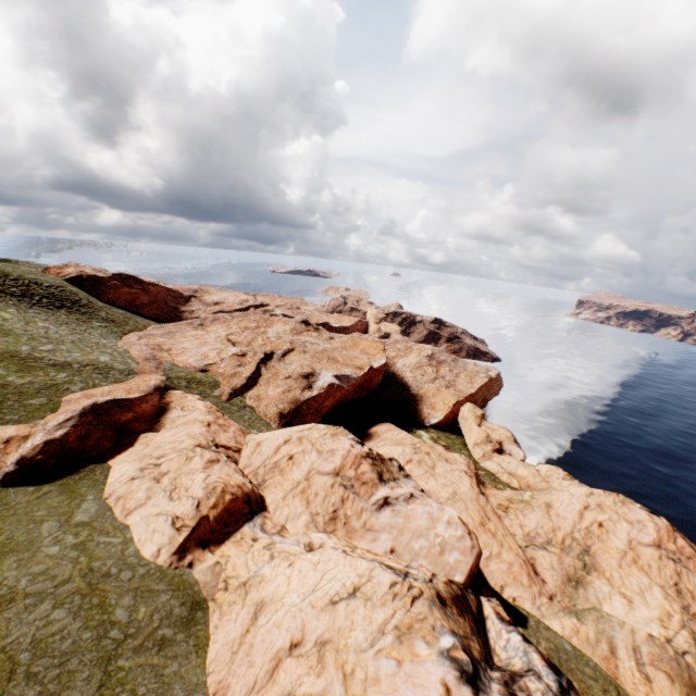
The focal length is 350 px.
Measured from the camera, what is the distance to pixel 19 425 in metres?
23.6

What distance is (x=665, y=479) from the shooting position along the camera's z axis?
51.8 metres

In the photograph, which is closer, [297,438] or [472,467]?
[297,438]

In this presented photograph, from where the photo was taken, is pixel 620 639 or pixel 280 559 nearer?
pixel 280 559

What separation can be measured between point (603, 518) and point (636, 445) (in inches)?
1730

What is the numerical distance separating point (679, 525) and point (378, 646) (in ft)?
169

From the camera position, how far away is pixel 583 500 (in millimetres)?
29875

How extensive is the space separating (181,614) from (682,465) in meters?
73.9

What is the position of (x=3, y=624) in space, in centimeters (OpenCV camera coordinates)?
(-1196, 962, 1209)

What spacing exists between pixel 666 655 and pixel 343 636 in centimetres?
2066

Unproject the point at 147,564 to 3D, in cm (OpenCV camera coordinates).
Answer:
(-947, 1024, 1642)

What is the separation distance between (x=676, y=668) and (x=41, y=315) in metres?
65.5

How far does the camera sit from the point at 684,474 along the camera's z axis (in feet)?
176

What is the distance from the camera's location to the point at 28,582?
13.9m

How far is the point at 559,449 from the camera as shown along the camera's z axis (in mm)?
56375

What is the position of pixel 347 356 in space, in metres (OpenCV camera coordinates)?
(-0.09, 1.30, 55.56)

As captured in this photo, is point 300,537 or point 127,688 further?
point 300,537

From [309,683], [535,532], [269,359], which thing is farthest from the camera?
[269,359]

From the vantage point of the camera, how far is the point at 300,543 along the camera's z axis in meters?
19.4

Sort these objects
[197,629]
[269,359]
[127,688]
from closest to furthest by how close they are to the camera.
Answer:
[127,688]
[197,629]
[269,359]

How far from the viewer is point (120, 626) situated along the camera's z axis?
13.4 metres

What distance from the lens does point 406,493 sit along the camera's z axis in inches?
940

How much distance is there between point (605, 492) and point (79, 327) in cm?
6218
